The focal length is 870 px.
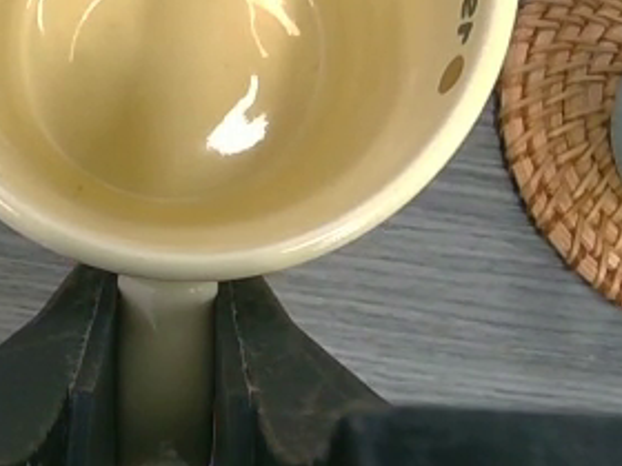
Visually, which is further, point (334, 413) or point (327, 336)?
point (327, 336)

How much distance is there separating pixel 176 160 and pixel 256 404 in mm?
65

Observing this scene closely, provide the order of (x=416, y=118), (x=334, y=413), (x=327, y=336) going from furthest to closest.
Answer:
(x=327, y=336)
(x=416, y=118)
(x=334, y=413)

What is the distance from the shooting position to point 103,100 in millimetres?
135

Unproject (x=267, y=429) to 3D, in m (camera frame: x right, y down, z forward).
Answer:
(-0.004, 0.017, 0.075)

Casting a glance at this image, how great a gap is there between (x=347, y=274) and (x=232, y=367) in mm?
118

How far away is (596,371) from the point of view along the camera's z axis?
0.22 metres

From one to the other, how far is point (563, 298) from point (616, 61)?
2.35 inches

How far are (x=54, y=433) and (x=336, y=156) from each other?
0.223 ft

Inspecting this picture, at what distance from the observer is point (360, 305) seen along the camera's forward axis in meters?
0.21

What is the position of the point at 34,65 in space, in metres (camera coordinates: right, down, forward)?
(-0.043, -0.026, 0.131)

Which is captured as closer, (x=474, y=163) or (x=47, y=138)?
(x=47, y=138)

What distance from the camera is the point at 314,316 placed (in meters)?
0.21

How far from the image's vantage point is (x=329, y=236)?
0.319 feet

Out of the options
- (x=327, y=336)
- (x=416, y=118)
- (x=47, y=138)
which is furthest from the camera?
(x=327, y=336)

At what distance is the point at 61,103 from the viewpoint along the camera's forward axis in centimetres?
13.3

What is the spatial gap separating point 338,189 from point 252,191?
31mm

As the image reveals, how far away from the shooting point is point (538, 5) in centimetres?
22.3

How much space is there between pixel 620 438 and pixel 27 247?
17.7 centimetres

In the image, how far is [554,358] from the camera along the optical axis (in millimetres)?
218

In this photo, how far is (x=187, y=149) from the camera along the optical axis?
14.0 centimetres

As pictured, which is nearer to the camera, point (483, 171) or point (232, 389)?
point (232, 389)

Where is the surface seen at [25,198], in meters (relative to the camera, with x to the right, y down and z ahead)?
(-0.031, -0.004, 0.091)
